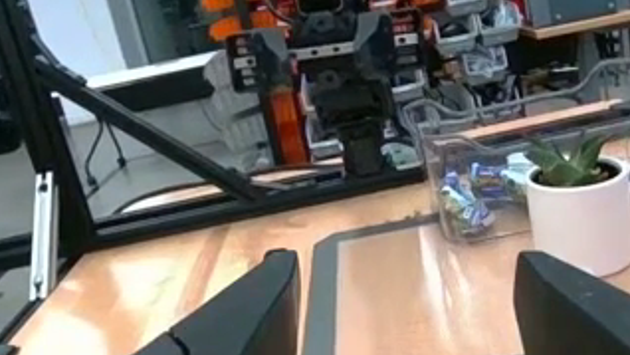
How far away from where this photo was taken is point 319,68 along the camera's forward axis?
599mm

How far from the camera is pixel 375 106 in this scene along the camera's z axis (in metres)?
0.737

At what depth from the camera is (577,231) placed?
45.7 centimetres

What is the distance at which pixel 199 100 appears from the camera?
16.544ft

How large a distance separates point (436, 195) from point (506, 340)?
6.81 inches

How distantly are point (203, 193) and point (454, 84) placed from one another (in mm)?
1715

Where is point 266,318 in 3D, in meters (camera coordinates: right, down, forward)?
(-0.006, 0.017, 0.079)

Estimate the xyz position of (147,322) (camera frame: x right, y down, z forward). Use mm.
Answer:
(-147, 128, 577)

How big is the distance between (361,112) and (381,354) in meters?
0.359

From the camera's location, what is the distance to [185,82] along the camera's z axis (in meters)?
4.963

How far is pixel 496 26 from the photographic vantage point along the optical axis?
2207 millimetres

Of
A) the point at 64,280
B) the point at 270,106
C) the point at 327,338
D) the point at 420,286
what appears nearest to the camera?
the point at 327,338

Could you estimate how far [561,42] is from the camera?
2309 millimetres

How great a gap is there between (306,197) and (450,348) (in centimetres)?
36.9

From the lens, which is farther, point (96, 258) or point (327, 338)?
point (96, 258)

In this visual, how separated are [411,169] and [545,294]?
68.0 centimetres

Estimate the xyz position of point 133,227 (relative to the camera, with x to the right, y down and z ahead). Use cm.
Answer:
(-22.2, 6.1, 80.2)

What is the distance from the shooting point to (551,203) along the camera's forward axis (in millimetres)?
461

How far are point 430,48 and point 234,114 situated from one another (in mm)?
999

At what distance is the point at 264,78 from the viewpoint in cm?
58.6

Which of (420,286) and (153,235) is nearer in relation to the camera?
(420,286)

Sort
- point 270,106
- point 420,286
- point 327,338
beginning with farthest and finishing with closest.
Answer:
point 270,106 > point 420,286 > point 327,338

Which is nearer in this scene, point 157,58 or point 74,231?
point 74,231
